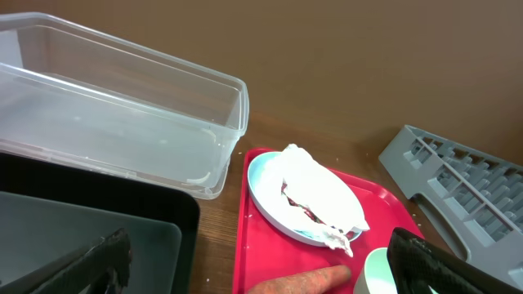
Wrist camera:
Lateral avoidance of the black tray at (37, 179): which direction should the gripper move?
[1] right
[2] left
Answer: 1
If the black tray at (37, 179) had to go to where the red tray at (273, 256) is, what would the move be in the camera's left/right, up/down and forward/back directions?
[1] 23 centimetres to the right, 9 centimetres down, 5 centimetres forward
[2] 23 centimetres to the right, 9 centimetres up, 5 centimetres forward
[3] 23 centimetres to the left, 9 centimetres down, 5 centimetres forward
[4] 23 centimetres to the left, 9 centimetres up, 5 centimetres forward
Answer: 1
